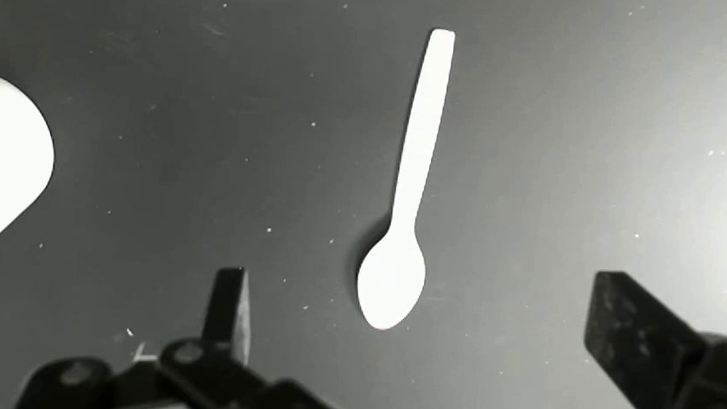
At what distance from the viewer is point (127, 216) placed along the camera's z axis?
0.30 m

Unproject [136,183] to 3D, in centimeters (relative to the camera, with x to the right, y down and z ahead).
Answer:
(-10.8, -1.0, 29.3)

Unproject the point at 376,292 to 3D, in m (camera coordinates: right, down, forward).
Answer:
(0.006, 0.043, 0.314)

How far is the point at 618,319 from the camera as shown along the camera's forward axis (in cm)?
15.0

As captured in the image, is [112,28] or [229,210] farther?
[229,210]

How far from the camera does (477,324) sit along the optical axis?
1.063ft

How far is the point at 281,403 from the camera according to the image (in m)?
0.09

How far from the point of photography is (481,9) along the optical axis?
274mm

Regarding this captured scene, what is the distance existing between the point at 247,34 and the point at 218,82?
0.082ft

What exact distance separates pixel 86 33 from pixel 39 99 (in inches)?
1.54

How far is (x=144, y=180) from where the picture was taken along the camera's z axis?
293 mm

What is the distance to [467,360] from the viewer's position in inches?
13.00

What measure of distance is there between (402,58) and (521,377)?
175 millimetres

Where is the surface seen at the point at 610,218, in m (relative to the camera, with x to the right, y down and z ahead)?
(0.114, 0.007, 0.307)

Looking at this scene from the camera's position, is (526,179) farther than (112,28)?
Yes

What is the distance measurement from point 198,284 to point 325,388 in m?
0.09

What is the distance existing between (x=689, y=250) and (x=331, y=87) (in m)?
0.18

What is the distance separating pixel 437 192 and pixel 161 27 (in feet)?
0.47

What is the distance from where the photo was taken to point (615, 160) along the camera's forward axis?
298 mm

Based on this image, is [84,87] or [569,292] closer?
[84,87]

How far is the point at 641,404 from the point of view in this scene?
0.462 feet

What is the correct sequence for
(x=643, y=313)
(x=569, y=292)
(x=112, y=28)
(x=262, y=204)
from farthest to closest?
(x=569, y=292) → (x=262, y=204) → (x=112, y=28) → (x=643, y=313)

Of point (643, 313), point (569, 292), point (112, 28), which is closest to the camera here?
point (643, 313)
